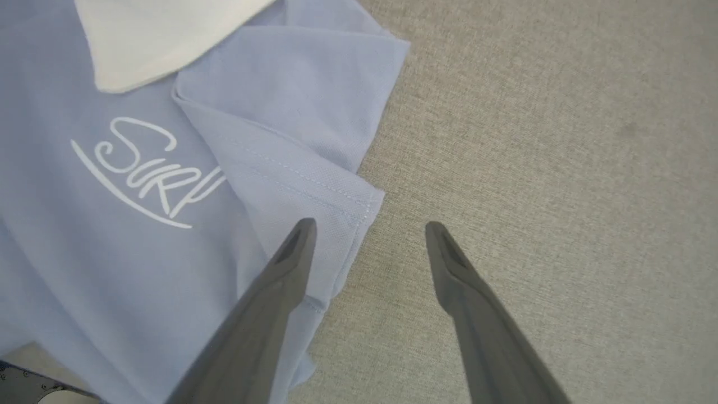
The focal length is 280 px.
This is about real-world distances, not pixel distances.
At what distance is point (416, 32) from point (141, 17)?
0.13 meters

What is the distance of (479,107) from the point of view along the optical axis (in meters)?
0.15

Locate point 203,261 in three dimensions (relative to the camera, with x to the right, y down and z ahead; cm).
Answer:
(-7.1, 2.8, 12.5)

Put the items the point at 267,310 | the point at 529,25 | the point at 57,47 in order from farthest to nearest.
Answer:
the point at 529,25 → the point at 57,47 → the point at 267,310

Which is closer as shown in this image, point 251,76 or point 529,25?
point 251,76

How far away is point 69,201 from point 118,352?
0.233 ft

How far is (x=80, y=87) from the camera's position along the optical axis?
0.386 feet

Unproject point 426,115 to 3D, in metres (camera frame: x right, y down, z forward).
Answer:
(0.035, -0.045, 0.144)

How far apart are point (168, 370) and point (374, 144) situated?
14.4cm

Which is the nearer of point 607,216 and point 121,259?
point 121,259

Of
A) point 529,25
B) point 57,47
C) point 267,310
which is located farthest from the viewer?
point 529,25

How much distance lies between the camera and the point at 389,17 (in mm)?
142

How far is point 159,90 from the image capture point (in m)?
0.12

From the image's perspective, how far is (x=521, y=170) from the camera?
6.02 inches

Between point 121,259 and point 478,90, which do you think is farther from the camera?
point 478,90

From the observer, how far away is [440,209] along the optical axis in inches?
5.79

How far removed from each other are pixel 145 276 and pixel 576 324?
23.3 centimetres

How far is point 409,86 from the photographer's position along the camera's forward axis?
5.64 inches

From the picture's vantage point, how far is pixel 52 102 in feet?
0.38

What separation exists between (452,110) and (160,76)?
0.464 feet

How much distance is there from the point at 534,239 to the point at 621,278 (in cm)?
6.8

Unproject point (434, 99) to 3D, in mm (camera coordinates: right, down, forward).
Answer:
(39, -53, 145)

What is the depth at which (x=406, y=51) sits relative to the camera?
135mm
